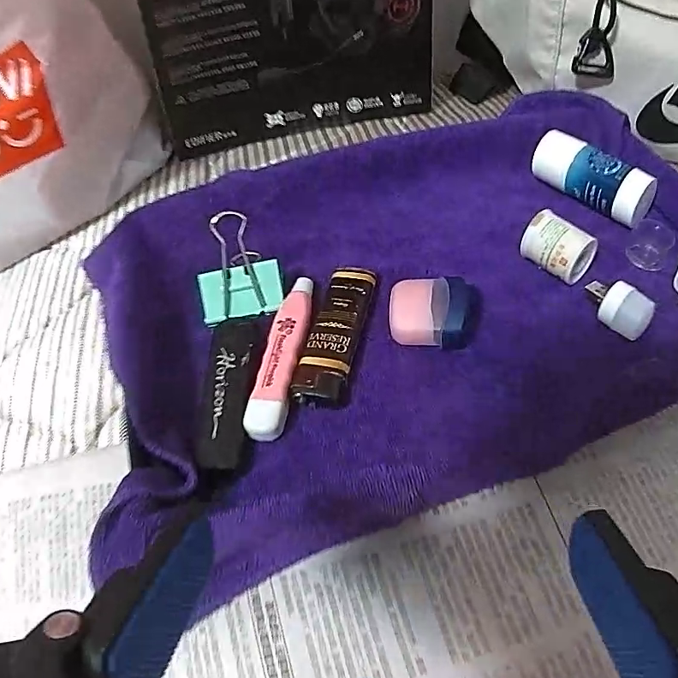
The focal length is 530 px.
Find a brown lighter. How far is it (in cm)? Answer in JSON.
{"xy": [332, 338], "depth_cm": 23.5}
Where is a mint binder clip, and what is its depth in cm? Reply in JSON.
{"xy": [240, 287], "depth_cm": 25.2}
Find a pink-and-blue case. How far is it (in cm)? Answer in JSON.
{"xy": [430, 312], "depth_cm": 23.2}
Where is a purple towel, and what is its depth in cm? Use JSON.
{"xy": [400, 227], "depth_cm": 29.8}
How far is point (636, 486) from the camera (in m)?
0.202
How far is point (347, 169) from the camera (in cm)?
29.8
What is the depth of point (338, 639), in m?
0.173
